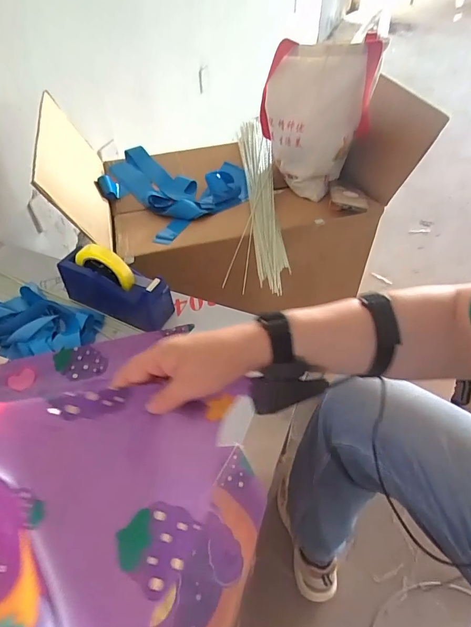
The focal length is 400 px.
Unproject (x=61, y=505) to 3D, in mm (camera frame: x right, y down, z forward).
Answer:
(-154, 170, 351)

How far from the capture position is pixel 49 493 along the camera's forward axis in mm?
351

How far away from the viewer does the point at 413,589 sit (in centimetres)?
81.8

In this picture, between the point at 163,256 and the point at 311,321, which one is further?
the point at 163,256

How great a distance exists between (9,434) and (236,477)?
0.302 m

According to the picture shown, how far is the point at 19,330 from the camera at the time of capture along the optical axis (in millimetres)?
703

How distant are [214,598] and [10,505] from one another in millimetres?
256

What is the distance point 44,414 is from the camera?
0.367 meters

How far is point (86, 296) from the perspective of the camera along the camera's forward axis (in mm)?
734

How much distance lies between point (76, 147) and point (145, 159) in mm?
168

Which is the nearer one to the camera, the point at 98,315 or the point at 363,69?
the point at 98,315

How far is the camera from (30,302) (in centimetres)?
73.0

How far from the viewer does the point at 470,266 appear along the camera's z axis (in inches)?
59.06

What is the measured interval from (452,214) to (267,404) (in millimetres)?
1592

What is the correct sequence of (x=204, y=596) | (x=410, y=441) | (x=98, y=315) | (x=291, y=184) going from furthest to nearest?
(x=291, y=184), (x=98, y=315), (x=410, y=441), (x=204, y=596)

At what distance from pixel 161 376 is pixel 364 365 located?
0.664 ft

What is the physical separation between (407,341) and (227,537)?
323 mm

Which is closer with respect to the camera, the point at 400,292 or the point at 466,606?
the point at 400,292

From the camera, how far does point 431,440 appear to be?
0.514m

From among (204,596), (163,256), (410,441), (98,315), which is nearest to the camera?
(204,596)

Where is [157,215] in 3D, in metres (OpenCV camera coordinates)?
(-0.176, -0.224, 0.902)

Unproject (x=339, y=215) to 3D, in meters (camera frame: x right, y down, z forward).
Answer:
(0.223, -0.211, 0.850)

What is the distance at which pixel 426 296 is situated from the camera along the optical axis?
0.399 meters
